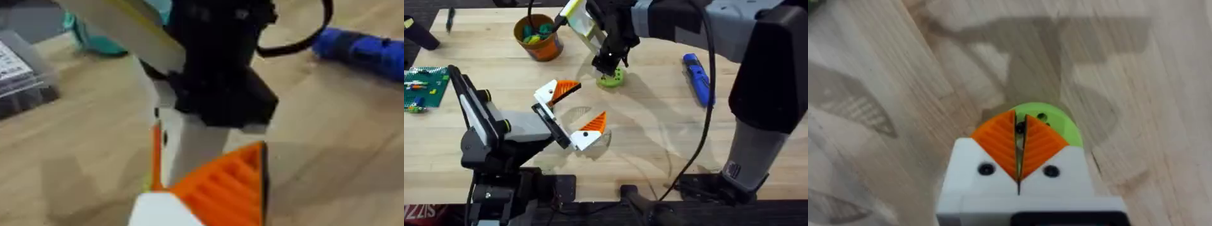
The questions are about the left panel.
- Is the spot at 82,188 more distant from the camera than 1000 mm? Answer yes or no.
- No.
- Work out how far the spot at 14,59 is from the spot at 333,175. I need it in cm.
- 36.8 cm.
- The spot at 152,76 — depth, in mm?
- 301 mm.
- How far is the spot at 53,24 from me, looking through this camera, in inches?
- 61.3 in.
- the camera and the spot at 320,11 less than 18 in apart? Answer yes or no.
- No.
